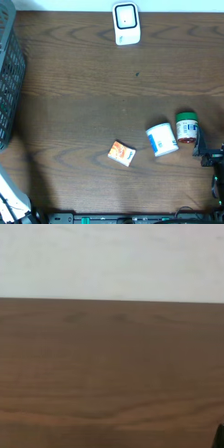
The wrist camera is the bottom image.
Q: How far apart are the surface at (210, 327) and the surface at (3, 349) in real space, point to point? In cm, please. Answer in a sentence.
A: The real-world distance between the surface at (210, 327) and the surface at (3, 349) is approximately 36.1 cm.
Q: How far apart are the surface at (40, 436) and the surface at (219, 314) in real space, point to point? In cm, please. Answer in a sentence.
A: The real-world distance between the surface at (40, 436) and the surface at (219, 314) is approximately 44.1 cm.
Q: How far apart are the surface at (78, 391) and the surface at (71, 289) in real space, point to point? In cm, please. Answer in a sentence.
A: The real-world distance between the surface at (78, 391) and the surface at (71, 289) is approximately 29.0 cm.
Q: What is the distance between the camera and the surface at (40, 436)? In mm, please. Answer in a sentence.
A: Looking through the camera, the surface at (40, 436) is about 299 mm away.
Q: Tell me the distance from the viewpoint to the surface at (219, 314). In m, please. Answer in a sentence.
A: Along the camera's viewing axis, the surface at (219, 314) is 0.612 m out.
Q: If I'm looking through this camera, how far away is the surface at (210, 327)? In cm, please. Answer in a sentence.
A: In camera coordinates, the surface at (210, 327) has a depth of 56.1 cm.
